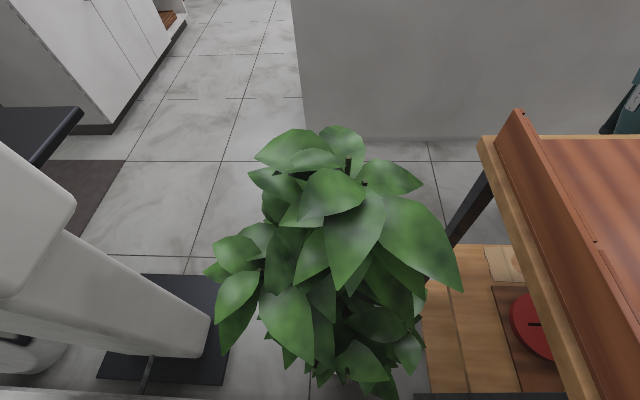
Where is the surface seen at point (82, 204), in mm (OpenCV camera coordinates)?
(-1286, 24, 1514)

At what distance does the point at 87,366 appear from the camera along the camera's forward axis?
1.067 metres

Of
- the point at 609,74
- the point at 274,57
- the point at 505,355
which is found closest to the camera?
the point at 505,355

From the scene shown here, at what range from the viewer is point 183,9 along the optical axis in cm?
258.8

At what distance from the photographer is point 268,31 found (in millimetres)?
2544

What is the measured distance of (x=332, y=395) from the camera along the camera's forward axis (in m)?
0.972

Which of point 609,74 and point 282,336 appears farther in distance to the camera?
point 609,74

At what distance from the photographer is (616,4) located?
104.5cm

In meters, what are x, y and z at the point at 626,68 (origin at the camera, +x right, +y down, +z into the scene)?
(1.357, -0.582, 1.237)

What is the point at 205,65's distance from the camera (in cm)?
226.8

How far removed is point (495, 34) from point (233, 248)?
1353mm

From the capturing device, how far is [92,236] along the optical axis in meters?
1.398

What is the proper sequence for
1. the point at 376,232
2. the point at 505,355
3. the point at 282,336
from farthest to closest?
1. the point at 505,355
2. the point at 282,336
3. the point at 376,232

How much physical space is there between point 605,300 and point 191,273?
1328 mm

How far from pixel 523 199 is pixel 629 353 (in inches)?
7.56

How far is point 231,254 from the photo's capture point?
415mm

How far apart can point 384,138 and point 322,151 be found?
4.518 feet

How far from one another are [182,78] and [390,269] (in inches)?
94.48

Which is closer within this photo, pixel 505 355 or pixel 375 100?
pixel 505 355

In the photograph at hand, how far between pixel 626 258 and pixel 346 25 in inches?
45.94

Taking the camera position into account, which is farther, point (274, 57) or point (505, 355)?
point (274, 57)

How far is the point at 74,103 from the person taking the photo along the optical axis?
1639 millimetres

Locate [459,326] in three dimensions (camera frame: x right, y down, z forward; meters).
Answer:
(0.337, 0.306, 0.676)
